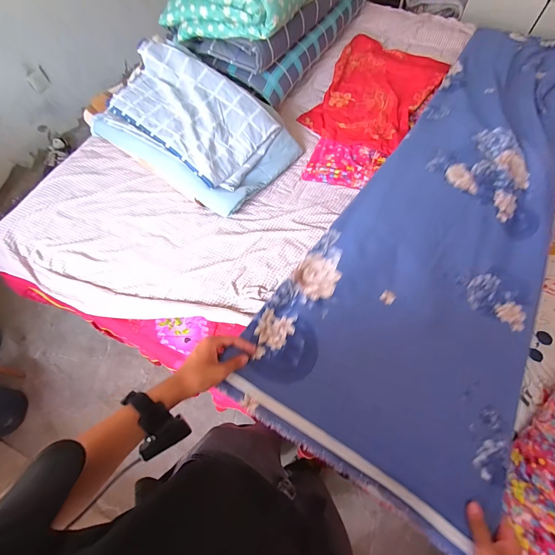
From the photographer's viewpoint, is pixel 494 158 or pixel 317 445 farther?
pixel 494 158

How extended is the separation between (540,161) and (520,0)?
1.406 metres

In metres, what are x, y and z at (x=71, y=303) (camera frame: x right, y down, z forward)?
(-0.652, 0.083, 1.017)

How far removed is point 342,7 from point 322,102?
45.2 cm

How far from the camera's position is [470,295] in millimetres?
678

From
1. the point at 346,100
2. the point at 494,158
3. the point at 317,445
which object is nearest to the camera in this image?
the point at 317,445

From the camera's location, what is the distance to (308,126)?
1285 millimetres

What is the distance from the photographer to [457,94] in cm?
105.6

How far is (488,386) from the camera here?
1.870 feet

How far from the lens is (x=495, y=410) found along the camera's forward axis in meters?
0.545

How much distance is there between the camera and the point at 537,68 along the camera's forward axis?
4.019ft

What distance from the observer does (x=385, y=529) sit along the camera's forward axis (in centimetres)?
112.5

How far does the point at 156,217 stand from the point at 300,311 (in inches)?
30.23

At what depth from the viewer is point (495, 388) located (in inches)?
22.28

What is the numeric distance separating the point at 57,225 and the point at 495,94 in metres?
1.534

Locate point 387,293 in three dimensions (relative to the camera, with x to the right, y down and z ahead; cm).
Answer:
(22.0, 3.2, 64.5)

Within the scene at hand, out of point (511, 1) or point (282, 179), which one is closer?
point (282, 179)

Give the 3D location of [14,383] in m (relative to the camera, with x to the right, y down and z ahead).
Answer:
(-1.175, 0.474, 1.439)

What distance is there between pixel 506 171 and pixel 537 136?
0.928 feet

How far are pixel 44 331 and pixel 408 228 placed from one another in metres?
1.486

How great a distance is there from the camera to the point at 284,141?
1170 mm

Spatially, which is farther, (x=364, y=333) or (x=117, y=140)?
(x=117, y=140)

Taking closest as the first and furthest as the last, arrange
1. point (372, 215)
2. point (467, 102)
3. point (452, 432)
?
point (452, 432), point (372, 215), point (467, 102)
